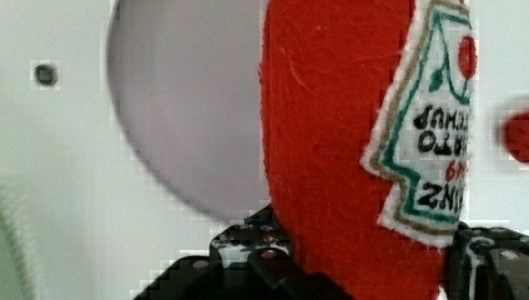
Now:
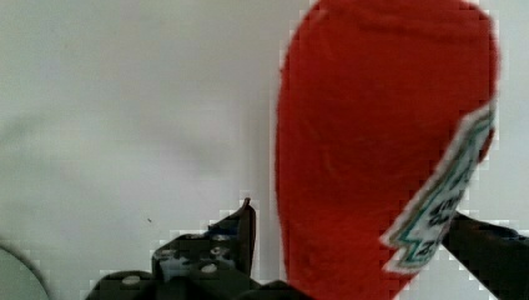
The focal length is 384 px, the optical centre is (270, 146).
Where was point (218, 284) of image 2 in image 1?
on the gripper
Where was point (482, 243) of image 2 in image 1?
on the gripper
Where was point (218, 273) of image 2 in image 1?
on the gripper
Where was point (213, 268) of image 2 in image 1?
on the gripper
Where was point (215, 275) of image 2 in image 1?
on the gripper
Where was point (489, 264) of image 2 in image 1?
on the gripper
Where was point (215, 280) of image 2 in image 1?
on the gripper
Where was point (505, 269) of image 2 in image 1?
on the gripper
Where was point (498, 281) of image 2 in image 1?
on the gripper
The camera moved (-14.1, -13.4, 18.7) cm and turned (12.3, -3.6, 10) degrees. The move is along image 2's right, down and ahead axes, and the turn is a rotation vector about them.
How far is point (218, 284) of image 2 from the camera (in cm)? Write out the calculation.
Same point in image 1: it moves with the camera, so can't triangulate
Depth ~ 9.3 cm
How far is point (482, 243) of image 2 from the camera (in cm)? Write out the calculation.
Same point in image 1: it moves with the camera, so can't triangulate
Depth ~ 14.3 cm
